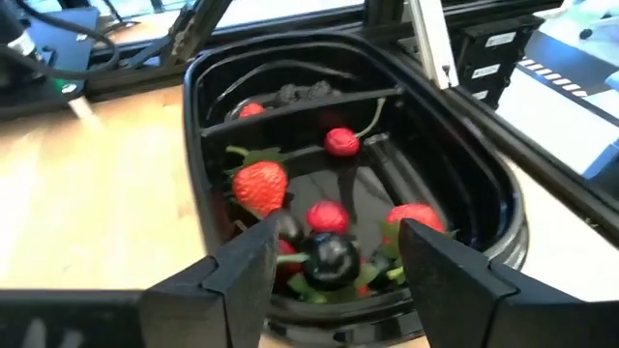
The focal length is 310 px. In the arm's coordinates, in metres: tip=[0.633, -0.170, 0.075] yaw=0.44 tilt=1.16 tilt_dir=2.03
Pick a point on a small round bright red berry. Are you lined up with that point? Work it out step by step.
Small round bright red berry: pixel (342, 144)
Spot straight below the gripper: (338, 282)
Gap right in the picture ~ 0.010 m
Gap up in the picture ~ 0.110 m
Picture right, in the arm's axes = (cos(yaw), sin(yaw)) = (cos(0.44), sin(0.44)) = (0.905, 0.426)
Picture up, in the arm's axes = (-sin(yaw), cos(yaw)) = (-0.426, 0.905)
Move = gap right * picture right + gap up * picture up = 0.010 * (0.905, 0.426) + 0.110 * (-0.426, 0.905) = (-0.038, 0.104) m
New position = tip + move = (0.633, -0.170) + (-0.038, 0.104) = (0.595, -0.066) m
Length of the move = sqrt((-0.038)**2 + 0.104**2) = 0.111 m
Lined up (within 0.02 m)? 0.111 >= 0.02, so no
